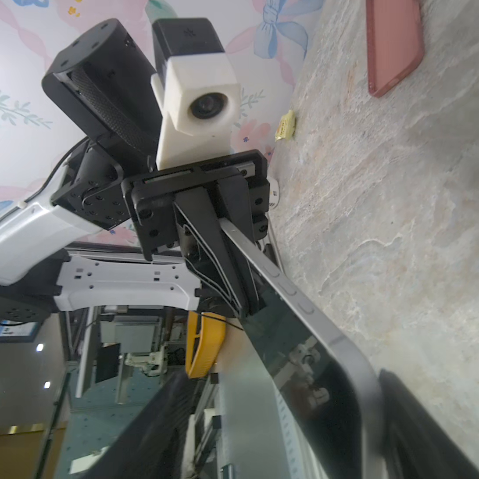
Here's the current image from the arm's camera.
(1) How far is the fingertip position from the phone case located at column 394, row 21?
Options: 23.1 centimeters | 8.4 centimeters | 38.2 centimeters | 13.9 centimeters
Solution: 38.2 centimeters
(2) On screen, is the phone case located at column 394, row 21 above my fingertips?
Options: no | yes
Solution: yes
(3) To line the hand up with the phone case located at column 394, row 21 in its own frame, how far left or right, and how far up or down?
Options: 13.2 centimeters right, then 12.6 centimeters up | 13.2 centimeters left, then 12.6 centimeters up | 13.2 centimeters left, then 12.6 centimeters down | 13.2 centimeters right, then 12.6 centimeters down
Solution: 13.2 centimeters right, then 12.6 centimeters up
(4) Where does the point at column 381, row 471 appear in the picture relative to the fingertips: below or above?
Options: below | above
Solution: below
